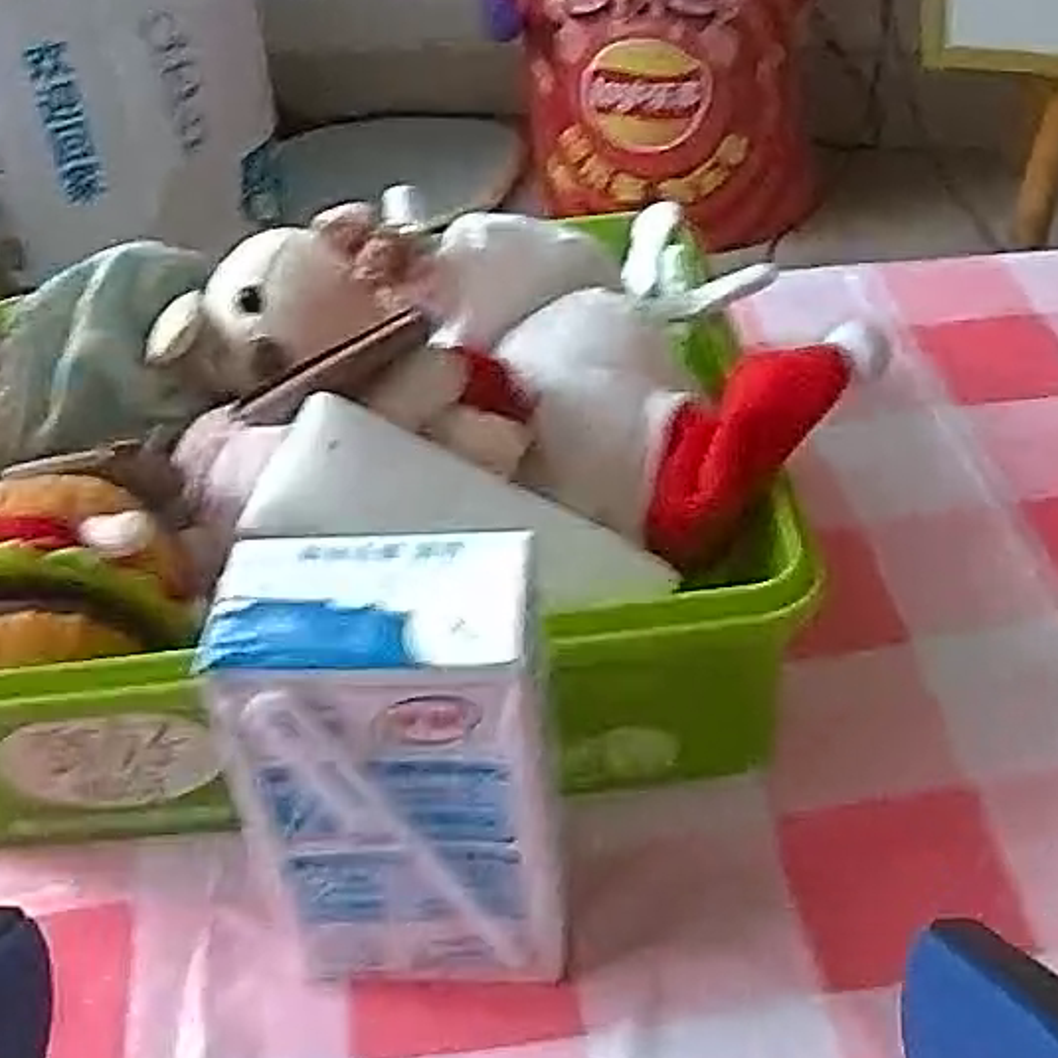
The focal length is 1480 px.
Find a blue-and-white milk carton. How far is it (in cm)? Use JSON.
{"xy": [396, 754], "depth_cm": 29.1}
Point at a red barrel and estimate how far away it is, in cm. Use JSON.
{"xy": [653, 32], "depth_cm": 109.1}
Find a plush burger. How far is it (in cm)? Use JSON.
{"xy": [50, 556], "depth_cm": 36.0}
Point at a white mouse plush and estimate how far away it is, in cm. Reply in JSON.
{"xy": [307, 279], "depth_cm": 42.3}
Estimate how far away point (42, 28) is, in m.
1.107
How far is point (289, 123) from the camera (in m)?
1.474
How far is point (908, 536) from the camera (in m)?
0.446
